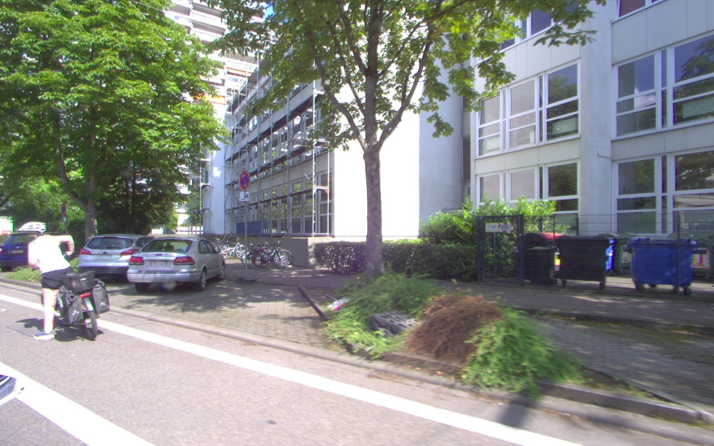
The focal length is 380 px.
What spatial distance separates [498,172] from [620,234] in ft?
18.7

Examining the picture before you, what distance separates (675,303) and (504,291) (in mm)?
3521

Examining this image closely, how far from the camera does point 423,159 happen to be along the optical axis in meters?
19.3

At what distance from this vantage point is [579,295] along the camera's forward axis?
926 centimetres

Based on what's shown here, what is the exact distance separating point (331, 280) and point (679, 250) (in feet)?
29.6

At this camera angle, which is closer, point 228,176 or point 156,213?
point 156,213

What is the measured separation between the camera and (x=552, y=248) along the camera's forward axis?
10.1 meters

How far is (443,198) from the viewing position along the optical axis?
19.9m

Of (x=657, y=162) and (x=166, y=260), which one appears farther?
(x=657, y=162)

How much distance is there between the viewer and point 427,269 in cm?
1181

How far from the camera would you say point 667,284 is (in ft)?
28.9

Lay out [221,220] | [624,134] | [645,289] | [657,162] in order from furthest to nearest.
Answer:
[221,220], [624,134], [657,162], [645,289]

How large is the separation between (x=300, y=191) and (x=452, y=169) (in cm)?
856

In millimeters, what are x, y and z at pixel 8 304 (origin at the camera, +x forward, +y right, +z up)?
(8104, -7510, -1683)

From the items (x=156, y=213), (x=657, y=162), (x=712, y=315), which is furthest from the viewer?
(x=156, y=213)

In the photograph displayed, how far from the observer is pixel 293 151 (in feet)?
70.1

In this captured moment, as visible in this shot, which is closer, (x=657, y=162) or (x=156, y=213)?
(x=657, y=162)

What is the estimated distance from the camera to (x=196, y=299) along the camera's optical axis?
8.77 metres

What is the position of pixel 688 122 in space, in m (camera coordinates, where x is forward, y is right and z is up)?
(13.25, 11.65, 3.38)

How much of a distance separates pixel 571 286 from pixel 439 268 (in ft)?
12.2

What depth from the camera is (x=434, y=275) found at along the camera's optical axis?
11775 mm

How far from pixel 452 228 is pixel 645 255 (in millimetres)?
5239

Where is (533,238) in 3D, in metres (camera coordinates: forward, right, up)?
(11.71, 5.51, -0.47)
